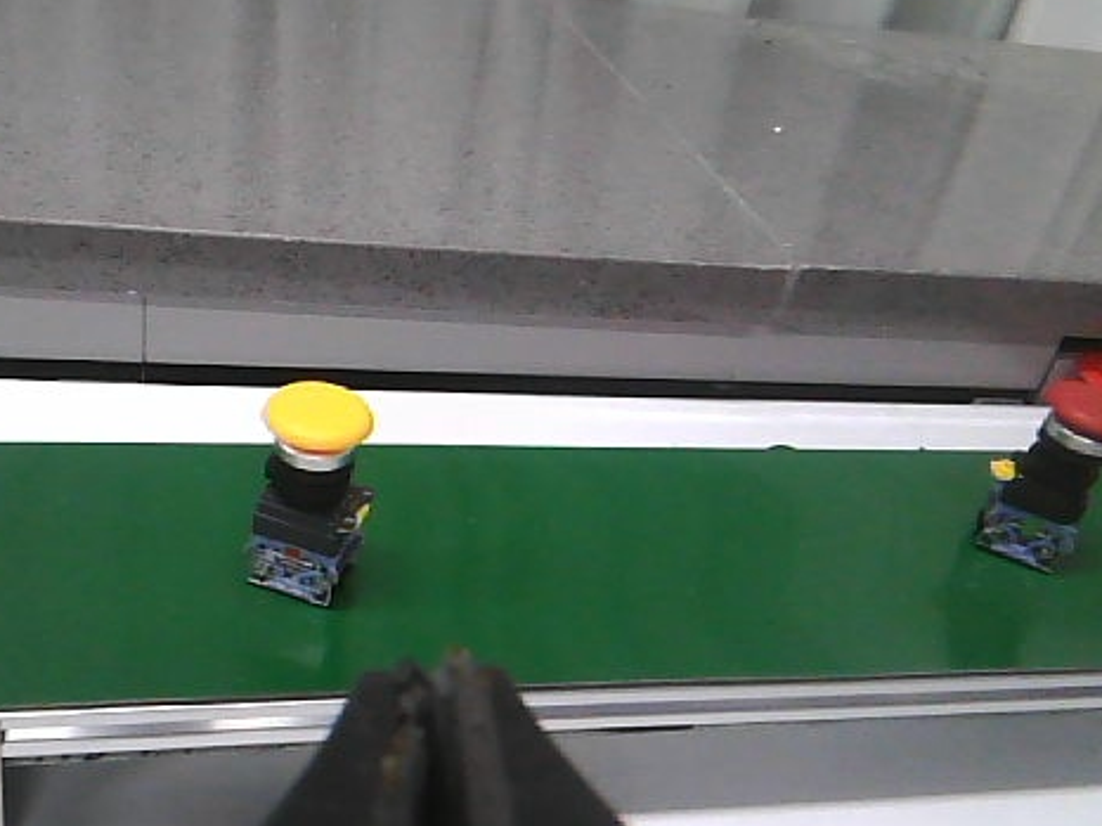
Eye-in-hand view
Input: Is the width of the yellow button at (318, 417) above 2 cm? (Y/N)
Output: Y
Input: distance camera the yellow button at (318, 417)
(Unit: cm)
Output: 39.4
